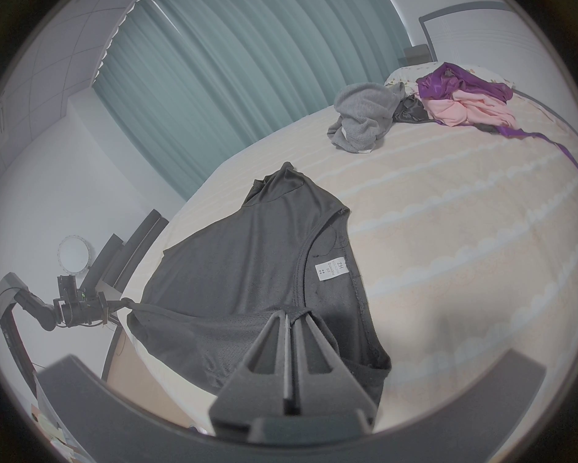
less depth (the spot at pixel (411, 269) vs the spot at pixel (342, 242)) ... The spot at pixel (411, 269).
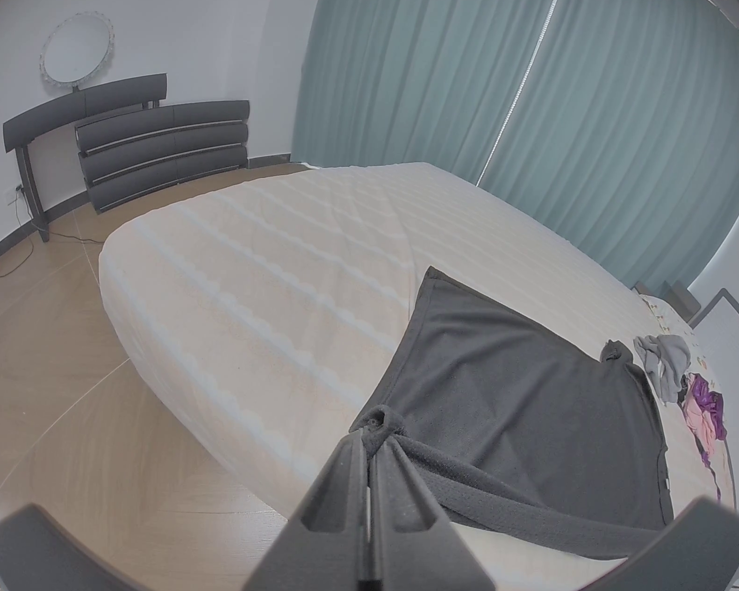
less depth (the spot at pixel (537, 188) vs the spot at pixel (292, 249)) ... The spot at pixel (292, 249).
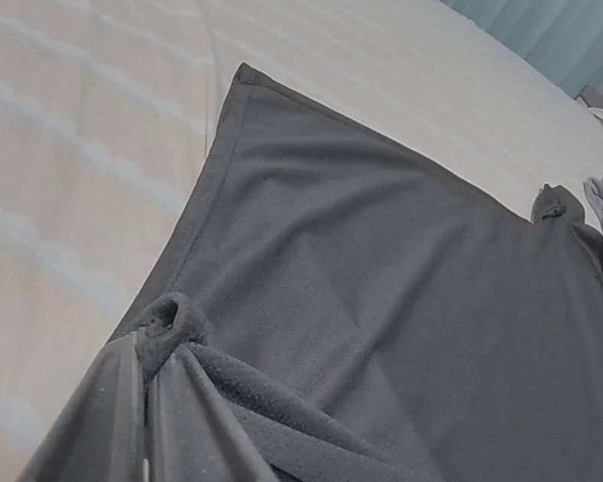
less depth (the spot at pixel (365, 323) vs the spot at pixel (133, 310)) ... The spot at pixel (133, 310).
